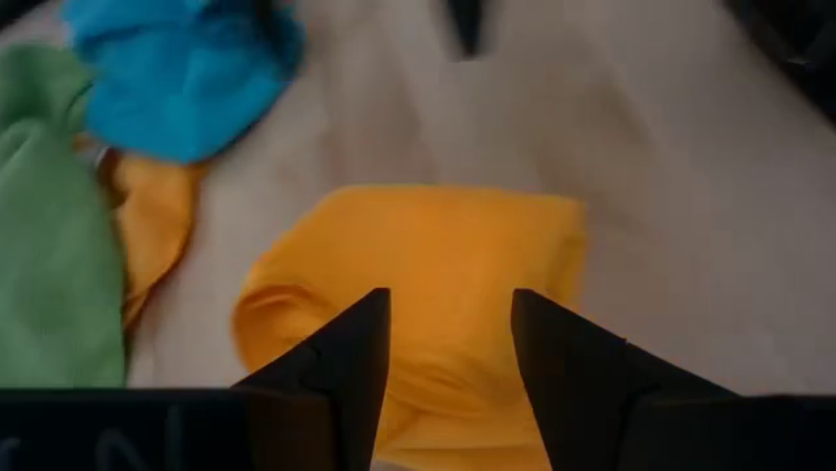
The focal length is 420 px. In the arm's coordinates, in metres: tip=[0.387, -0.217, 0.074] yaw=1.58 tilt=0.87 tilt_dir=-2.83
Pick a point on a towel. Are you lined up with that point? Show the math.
Towel: at (431, 262)
Where the gripper would land, going straight down: (490, 345)
Error right in the picture ≈ -0.020 m
Error up in the picture ≈ 0.033 m
Picture right, in the arm's axes = (cos(yaw), sin(yaw)) = (cos(1.58), sin(1.58)) = (-0.009, 1.000)
Picture up, in the arm's axes = (-sin(yaw), cos(yaw)) = (-1.000, -0.009)
Move = error right · picture right + error up · picture up = -0.020 · (-0.009, 1.000) + 0.033 · (-1.000, -0.009) = (-0.033, -0.020) m
Target = tip + move = (0.387, -0.217) + (-0.033, -0.020) = (0.354, -0.237) m
Length of the move = √((-0.033)² + (-0.020)²) = 0.039 m
Lined up (within 0.02 m)? 0.039 ≥ 0.02, so no
